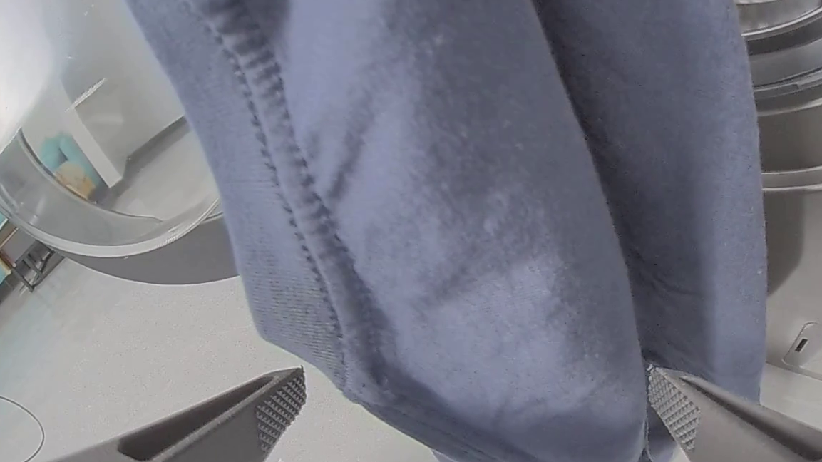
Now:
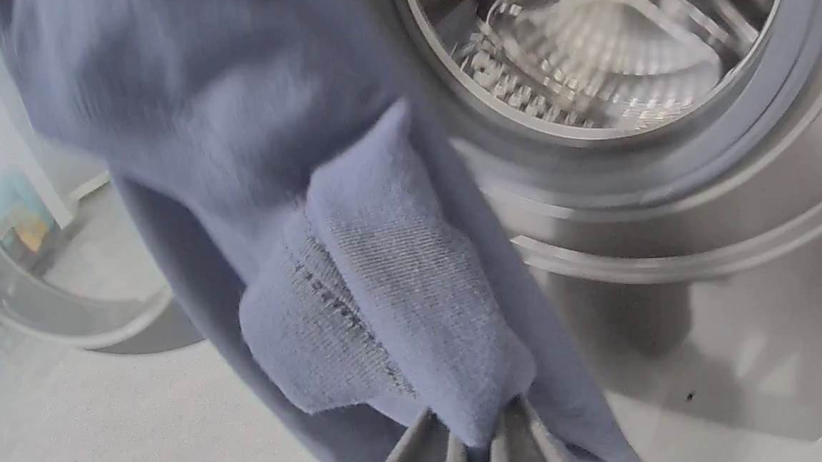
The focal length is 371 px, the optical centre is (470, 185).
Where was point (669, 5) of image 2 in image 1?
out of view
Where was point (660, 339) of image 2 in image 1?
[772, 269]
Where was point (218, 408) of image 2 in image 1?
[262, 355]
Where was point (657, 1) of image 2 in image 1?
out of view
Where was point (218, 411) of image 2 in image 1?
[262, 358]
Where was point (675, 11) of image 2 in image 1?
out of view
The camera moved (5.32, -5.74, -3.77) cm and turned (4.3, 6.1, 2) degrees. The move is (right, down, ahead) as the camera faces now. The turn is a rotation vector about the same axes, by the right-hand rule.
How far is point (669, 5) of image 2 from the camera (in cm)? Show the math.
Match in image 1: out of view, so can't triangulate
Estimated depth ≈ 39.1 cm
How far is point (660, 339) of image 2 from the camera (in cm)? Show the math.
Match in image 1: (772, 269)
Lens distortion: too large to triangulate
Estimated depth ≈ 29.2 cm
